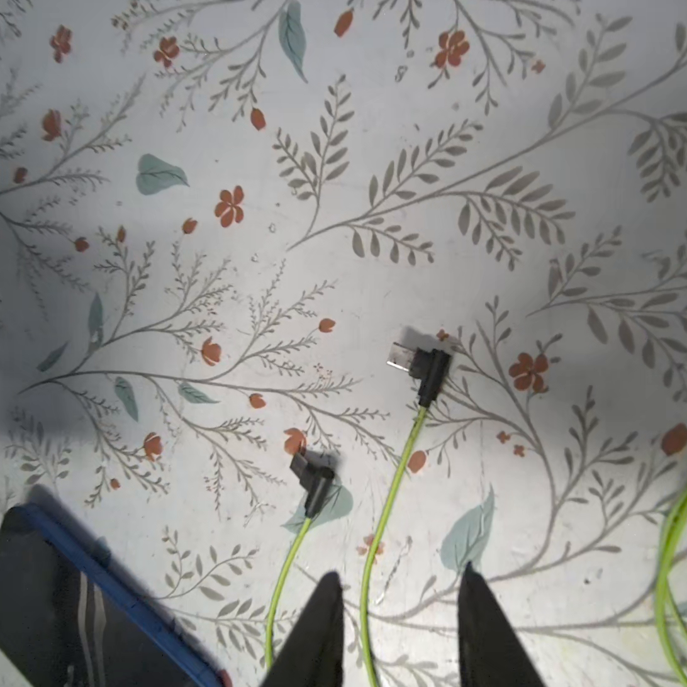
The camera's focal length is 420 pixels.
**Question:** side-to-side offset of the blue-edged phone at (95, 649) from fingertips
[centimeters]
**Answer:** 14.4 left

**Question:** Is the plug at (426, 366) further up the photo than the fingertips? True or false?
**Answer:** true

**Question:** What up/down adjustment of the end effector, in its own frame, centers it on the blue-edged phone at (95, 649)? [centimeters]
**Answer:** 11.2 down

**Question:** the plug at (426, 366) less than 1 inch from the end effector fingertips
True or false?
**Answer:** false

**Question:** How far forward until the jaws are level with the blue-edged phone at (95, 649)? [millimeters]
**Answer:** 55

